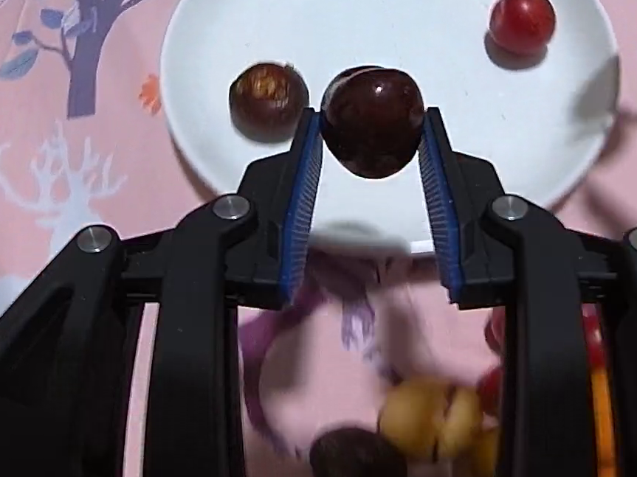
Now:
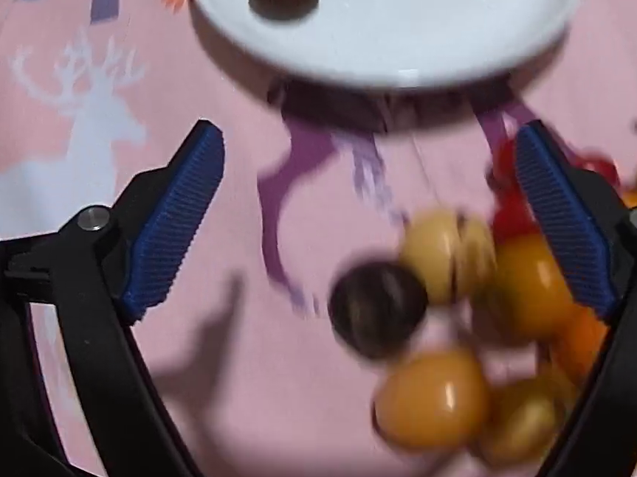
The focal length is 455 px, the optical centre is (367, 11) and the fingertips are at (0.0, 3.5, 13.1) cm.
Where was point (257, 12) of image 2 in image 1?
[239, 130]
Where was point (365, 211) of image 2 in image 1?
[352, 365]
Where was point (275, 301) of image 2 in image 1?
[257, 445]
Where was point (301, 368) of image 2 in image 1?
out of view
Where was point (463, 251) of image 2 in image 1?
[447, 428]
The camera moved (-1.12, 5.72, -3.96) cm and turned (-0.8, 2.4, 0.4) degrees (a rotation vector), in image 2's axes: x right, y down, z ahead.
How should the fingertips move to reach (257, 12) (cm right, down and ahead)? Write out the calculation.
Match in image 1: (239, 130)
Lens distortion: small
With the camera's turn undone = (239, 130) rotated by (0.8, -2.4, -0.4) degrees = (220, 126)
Shift in y = 126 − 12 = 114 px
Pixels from centre = 126 − 11 = 115 px
Depth = (focal length × move down − pixels from centre × move ahead) ÷ shift = (455 × 5.72 − 115 × (-3.96)) ÷ 114 = (2602.6 − (-455.4)) ÷ 114 = 3058 ÷ 114 = 26.8 cm
Right of the camera = (x − centre x) × depth ÷ focal length = (257 − 367) × 26.8 ÷ 455 = -6.5 cm
Down from the camera = (y − centre y) × depth ÷ focal length = (12 − 11) × 26.8 ÷ 455 = 0.1 cm
Offset = (right, down, depth) − fingertips = (-6.5, 0.1, 26.8) − (0.0, 3.5, 13.1) = (-6.5, -3.4, 13.7) cm
Would closing now pinch that exact spot? no
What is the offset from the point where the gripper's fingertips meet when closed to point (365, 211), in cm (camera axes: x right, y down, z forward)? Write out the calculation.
Match in image 1: (352, 365)
Lens distortion: too large to triangulate
Depth ≈ 19.0 cm
Right of the camera ≈ -0.1 cm
Down from the camera ≈ 9.0 cm
Offset = (right, down, depth) − fingertips = (-0.1, 9.0, 19.0) − (0.0, 3.5, 13.1) = (-0.1, 5.5, 5.9) cm
Would closing now pinch that exact spot? no
